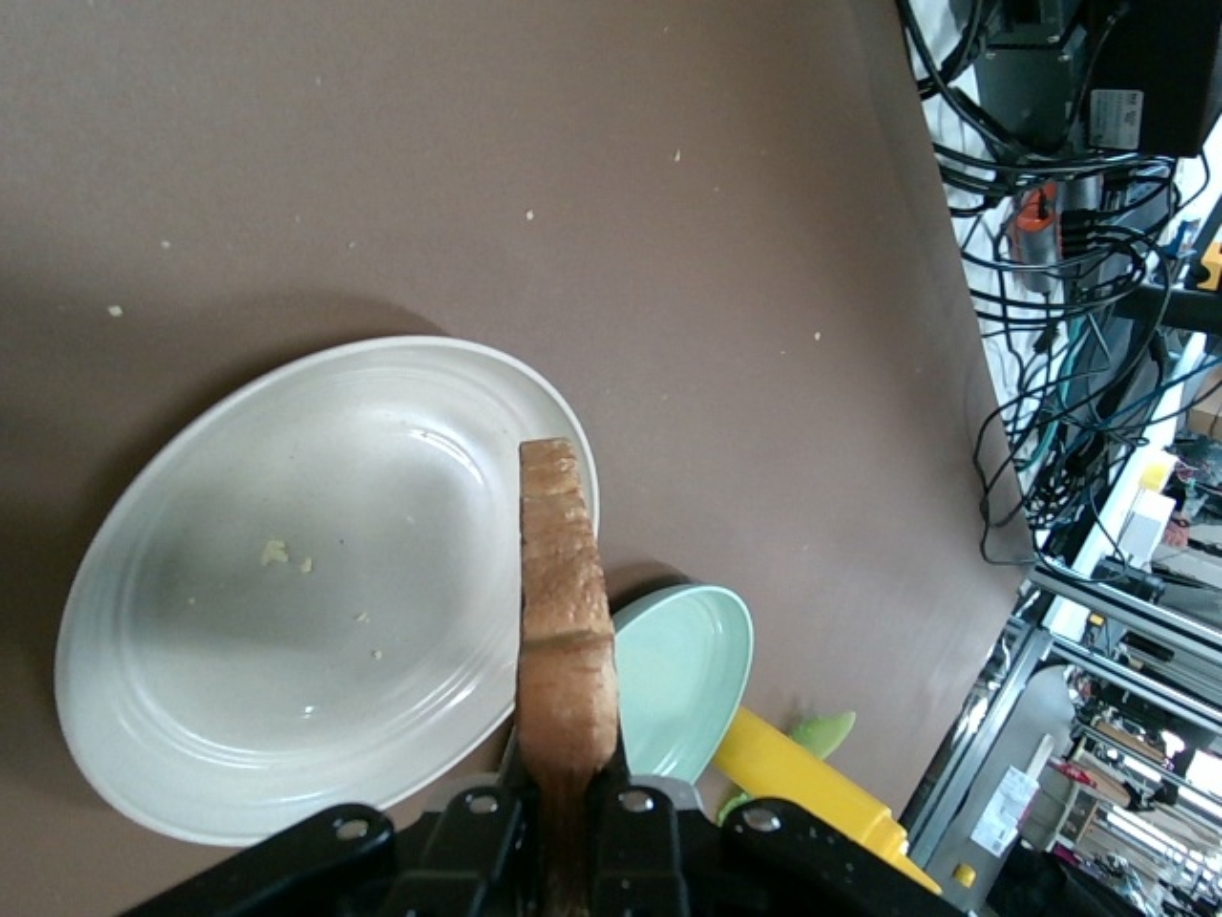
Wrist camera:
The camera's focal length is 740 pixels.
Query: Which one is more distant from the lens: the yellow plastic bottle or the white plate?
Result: yellow plastic bottle
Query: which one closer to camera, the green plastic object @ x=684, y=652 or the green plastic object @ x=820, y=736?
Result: green plastic object @ x=684, y=652
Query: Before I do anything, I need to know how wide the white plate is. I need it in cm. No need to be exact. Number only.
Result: 20
